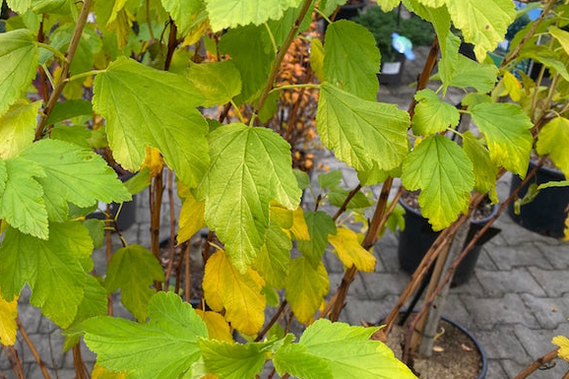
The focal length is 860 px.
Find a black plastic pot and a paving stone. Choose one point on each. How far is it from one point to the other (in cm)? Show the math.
Black plastic pot: pixel (426, 238), depth ≈ 216.7 cm
Paving stone: pixel (508, 283), depth ≈ 223.2 cm
Difference across the image ≈ 26.2 cm
Depth difference = 223.2 − 216.7 = 6.5 cm
Straight-line distance = √(difference across the image² + depth difference²) = √(26.2² + 6.5²) = 27.0 cm
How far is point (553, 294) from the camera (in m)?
2.192
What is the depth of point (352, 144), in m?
0.935
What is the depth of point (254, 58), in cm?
101.3
